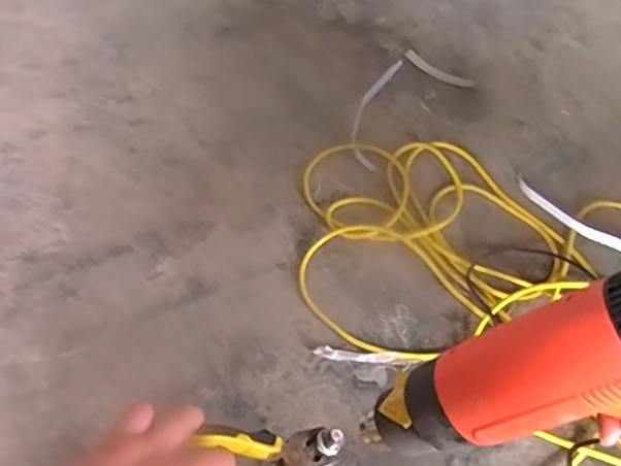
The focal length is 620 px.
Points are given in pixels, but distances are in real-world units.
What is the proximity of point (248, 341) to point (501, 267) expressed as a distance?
0.391 meters

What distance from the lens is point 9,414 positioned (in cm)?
85.8

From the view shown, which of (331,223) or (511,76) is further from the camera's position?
(511,76)

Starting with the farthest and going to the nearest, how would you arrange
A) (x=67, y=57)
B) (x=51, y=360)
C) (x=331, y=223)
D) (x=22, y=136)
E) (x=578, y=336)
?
(x=67, y=57), (x=22, y=136), (x=331, y=223), (x=51, y=360), (x=578, y=336)

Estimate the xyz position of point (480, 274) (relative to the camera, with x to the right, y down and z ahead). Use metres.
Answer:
(0.251, 0.062, 0.918)

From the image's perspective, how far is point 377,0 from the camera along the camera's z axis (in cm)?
139.8

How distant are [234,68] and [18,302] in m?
0.622

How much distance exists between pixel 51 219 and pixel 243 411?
1.579 feet

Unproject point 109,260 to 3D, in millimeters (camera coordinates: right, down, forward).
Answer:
(-323, 44, 1001)

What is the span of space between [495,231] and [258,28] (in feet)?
2.335

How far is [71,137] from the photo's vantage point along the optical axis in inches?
45.75

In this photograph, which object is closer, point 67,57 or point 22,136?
point 22,136

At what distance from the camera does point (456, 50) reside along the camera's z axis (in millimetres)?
1286

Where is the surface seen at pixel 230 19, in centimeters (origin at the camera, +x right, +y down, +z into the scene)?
(-17.8, -47.6, 138.2)

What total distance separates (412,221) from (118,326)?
1.607 ft

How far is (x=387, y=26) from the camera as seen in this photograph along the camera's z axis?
133.6cm

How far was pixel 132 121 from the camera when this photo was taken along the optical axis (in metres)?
1.192

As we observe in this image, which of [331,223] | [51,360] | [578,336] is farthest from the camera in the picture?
[331,223]

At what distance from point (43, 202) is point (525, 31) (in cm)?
101.1

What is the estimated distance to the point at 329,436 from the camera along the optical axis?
533mm

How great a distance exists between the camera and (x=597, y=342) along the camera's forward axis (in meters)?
0.351

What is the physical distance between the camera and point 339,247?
1.008 metres

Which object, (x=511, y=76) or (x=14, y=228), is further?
(x=511, y=76)
